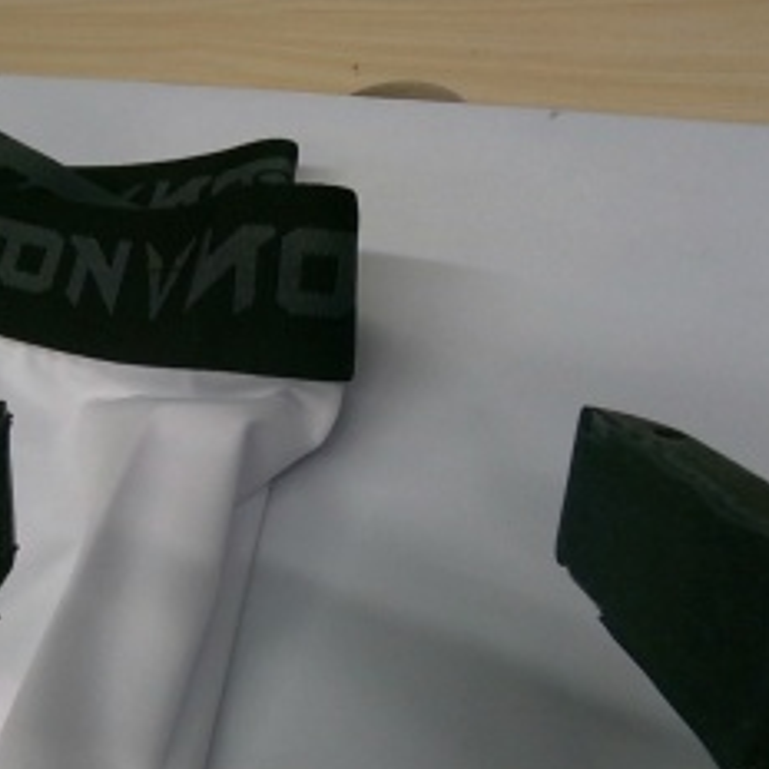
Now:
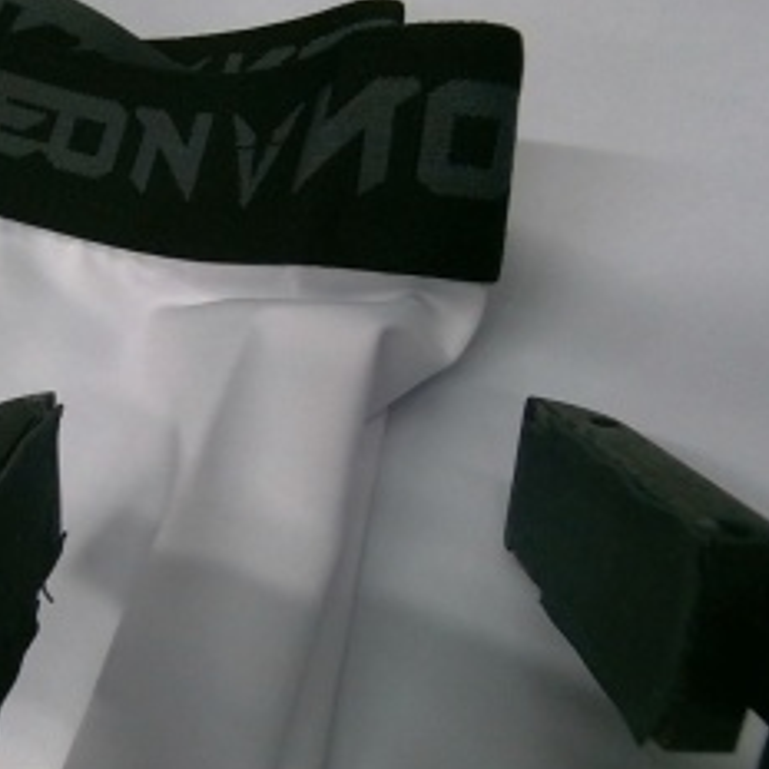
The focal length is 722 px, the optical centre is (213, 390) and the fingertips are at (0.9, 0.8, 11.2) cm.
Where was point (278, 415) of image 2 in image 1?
[166, 494]
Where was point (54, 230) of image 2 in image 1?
[4, 336]
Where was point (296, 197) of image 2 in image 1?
[188, 315]
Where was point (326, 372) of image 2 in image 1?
[209, 459]
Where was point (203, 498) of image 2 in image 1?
[104, 561]
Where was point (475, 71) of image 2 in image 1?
[317, 221]
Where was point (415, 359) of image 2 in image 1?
[284, 446]
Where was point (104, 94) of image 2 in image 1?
[45, 224]
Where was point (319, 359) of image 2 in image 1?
[204, 448]
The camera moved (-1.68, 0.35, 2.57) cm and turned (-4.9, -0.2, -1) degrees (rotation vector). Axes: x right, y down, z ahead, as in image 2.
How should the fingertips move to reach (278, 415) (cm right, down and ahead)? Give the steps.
Same point in image 1: (166, 494)
Lens distortion: small
Without the rotation = (166, 494) rotated by (4.9, 0.2, 1) degrees = (168, 431)
Parallax in x = 168 - 278 = -110 px
Pixels from centre = 168 - 213 = -45 px
Depth = (focal length · move right - pixels from centre · move ahead) / parallax = (722 · (-1.68) - (-45) · 2.57) / (-110) = (-1212.96 - (-115.65)) / (-110) = -1097.31 / (-110) = 10.0 cm
Right of the camera = (x - centre x) · depth / focal length = (278 - 213) · 10.0 / 722 = 0.9 cm
Down from the camera = (y - centre y) · depth / focal length = (415 - 390) · 10.0 / 722 = 0.3 cm
Offset = (right, down, depth) - fingertips = (0.9, 0.3, 10.0) - (0.9, 0.8, 11.2) = (0.0, -0.5, -1.2) cm
If I closed now, would that point be between the fingertips? yes
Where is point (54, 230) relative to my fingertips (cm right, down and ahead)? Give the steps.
Same point in image 1: (4, 336)
Lens distortion: small
Without the rotation = (4, 336) rotated by (4.9, 0.2, 1) degrees = (6, 270)
Parallax in x = 6 - 54 = -48 px
Pixels from centre = 6 - 213 = -207 px
Depth = (focal length · move right - pixels from centre · move ahead) / parallax = (722 · (-1.68) - (-207) · 2.57) / (-48) = (-1212.96 - (-531.99)) / (-48) = -680.97 / (-48) = 14.2 cm
Right of the camera = (x - centre x) · depth / focal length = (54 - 213) · 14.2 / 722 = -3.1 cm
Down from the camera = (y - centre y) · depth / focal length = (230 - 390) · 14.2 / 722 = -3.1 cm
Offset = (right, down, depth) - fingertips = (-3.1, -3.1, 14.2) - (0.9, 0.8, 11.2) = (-4.0, -3.9, 3.0) cm
If I closed now, would that point be between the fingertips? no
